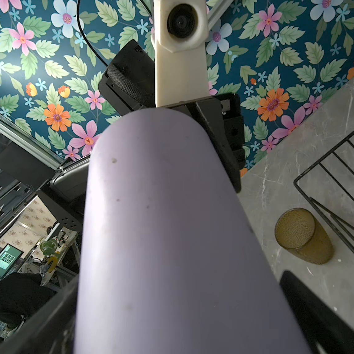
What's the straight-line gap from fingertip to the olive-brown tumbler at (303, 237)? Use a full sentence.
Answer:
Distance from the claw tips to the olive-brown tumbler at (303, 237) is estimated at 316 mm.
